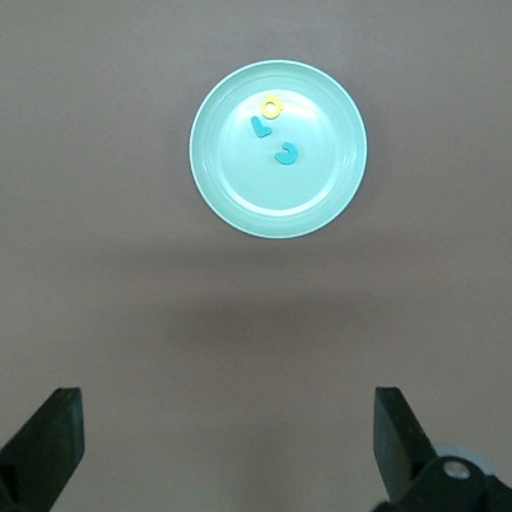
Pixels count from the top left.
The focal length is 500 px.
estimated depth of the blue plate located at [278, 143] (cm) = 56.5
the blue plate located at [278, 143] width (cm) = 19.6
